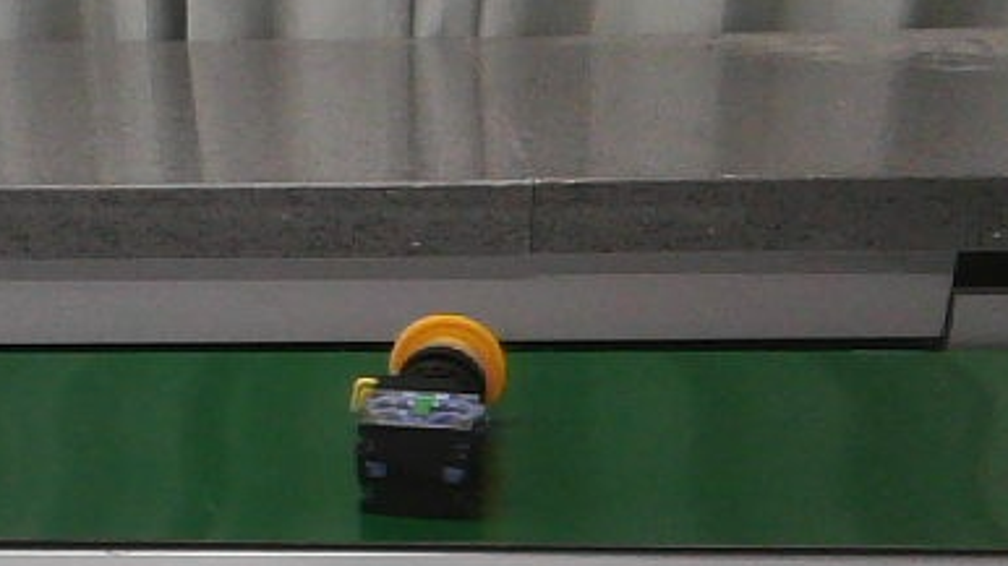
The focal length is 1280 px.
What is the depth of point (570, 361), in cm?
47.2
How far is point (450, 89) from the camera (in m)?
1.24
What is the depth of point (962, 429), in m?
0.41
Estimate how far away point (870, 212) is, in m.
0.64
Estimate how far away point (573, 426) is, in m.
0.42
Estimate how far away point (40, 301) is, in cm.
69.3
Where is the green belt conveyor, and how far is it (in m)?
(210, 483), 0.391 m
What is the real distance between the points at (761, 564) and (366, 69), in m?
0.97
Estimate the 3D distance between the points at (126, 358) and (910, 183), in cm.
40.7
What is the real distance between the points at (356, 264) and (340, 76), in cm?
62.5
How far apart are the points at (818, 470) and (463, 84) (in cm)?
92.8
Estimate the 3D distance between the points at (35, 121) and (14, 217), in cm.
67.5
